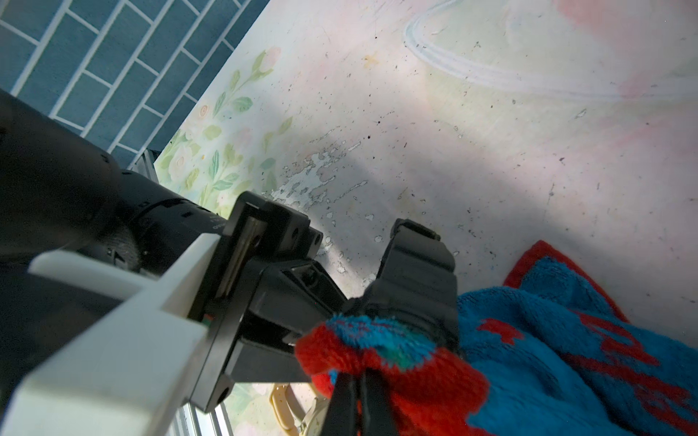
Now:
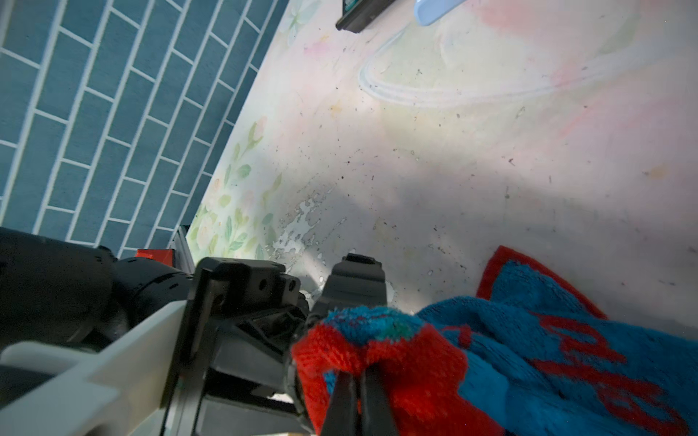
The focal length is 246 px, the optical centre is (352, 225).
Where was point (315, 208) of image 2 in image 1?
[331, 163]
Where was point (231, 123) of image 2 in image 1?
[230, 45]
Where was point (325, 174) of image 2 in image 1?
[347, 130]
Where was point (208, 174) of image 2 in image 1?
[192, 98]
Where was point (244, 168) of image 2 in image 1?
[243, 101]
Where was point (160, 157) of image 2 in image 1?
[136, 59]
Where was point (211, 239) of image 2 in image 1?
[188, 173]
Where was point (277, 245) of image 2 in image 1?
[277, 194]
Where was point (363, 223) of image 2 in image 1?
[386, 191]
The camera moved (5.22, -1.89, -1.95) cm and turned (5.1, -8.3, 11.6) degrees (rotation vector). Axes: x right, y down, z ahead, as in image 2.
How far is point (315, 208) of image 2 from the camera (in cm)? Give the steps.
Same point in image 1: (331, 163)
Lens distortion: small
Without the rotation = (331, 163) rotated by (-5.1, 8.3, -11.6) degrees = (357, 188)
Disparity in x = 357 - 315 = 42 px
Pixels from centre = 357 - 352 = 5 px
Depth = (focal length × move right - pixels from centre × move ahead) / disparity = (246 × 5.22 - 5 × (-1.95)) / 42 = (1284.12 - (-9.75)) / 42 = 1293.87 / 42 = 30.8 cm
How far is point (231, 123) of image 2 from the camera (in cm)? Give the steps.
Same point in image 1: (230, 45)
Lens distortion: small, but non-square pixels can throw off triangulation
Depth by eye ≈ 56.7 cm
